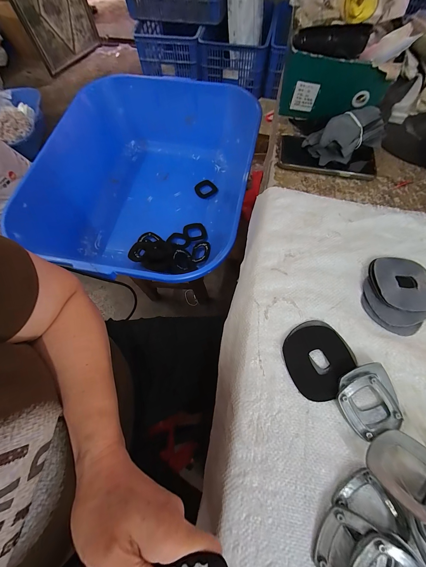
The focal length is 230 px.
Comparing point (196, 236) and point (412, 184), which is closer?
point (412, 184)

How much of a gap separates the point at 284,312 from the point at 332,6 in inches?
21.75

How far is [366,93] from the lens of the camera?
0.40 m

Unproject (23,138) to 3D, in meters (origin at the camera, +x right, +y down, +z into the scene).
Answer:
(-1.022, -0.784, 1.226)

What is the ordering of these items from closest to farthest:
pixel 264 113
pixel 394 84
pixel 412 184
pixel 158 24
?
pixel 412 184
pixel 394 84
pixel 264 113
pixel 158 24

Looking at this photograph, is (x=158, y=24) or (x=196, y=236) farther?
(x=158, y=24)

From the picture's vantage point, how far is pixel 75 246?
63.2 centimetres

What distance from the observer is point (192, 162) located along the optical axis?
767mm

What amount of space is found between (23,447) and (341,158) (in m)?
0.53

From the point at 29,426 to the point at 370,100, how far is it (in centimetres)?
64.2

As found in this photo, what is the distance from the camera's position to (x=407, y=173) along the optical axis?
399 millimetres

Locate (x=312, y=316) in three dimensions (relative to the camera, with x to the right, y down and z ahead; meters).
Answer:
(0.129, 0.042, 0.294)

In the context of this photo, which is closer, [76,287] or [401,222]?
[76,287]

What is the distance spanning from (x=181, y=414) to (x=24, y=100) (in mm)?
1970

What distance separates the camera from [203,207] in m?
0.69

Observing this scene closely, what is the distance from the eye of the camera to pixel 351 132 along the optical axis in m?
0.37

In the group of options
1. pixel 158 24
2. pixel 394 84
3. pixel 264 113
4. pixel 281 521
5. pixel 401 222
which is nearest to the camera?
pixel 281 521

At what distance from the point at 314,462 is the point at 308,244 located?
0.27 m

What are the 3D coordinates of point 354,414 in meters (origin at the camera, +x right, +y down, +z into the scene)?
(0.155, 0.143, 0.248)

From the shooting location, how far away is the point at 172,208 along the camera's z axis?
27.82 inches

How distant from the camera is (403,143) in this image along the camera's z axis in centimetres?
41.7

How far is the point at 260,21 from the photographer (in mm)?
1493

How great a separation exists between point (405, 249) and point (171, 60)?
1.98 metres
